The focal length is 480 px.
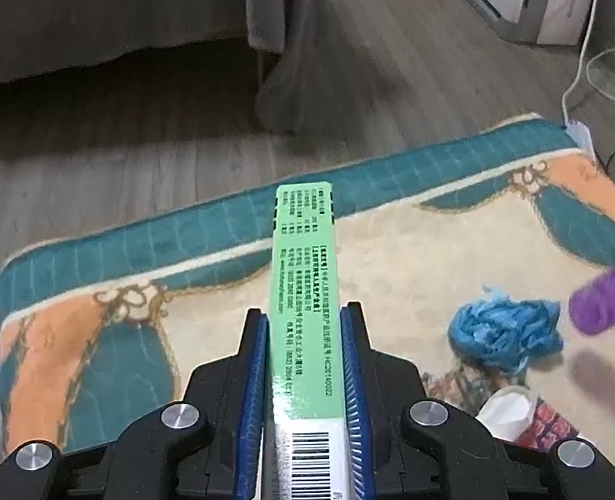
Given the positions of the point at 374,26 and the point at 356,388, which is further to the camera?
the point at 374,26

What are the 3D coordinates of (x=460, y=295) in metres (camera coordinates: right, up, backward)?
(0.106, -0.033, -0.324)

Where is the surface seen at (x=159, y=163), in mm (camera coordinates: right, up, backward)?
(-231, 131, -721)

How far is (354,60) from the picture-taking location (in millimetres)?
910

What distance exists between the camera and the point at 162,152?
73.7cm

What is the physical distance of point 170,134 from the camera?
76.2cm

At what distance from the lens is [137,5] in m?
0.61

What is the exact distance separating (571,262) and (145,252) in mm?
317

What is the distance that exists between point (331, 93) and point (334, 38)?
0.21m

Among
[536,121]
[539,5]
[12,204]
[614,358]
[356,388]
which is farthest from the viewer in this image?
[539,5]

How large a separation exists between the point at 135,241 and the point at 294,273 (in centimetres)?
23.8

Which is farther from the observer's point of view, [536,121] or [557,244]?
[536,121]

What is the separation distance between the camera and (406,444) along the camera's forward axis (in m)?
0.07

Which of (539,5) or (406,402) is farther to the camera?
(539,5)

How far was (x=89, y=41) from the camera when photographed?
63.8 cm

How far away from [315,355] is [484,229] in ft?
0.93

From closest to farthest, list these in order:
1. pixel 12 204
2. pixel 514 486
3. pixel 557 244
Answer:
pixel 514 486 → pixel 557 244 → pixel 12 204

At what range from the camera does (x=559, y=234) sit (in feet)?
1.15

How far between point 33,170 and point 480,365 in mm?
730

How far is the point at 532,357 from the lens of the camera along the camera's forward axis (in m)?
0.29

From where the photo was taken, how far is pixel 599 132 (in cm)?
80.6

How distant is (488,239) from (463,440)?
0.30 meters

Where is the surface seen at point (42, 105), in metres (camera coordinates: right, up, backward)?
(-0.515, 0.268, -0.808)
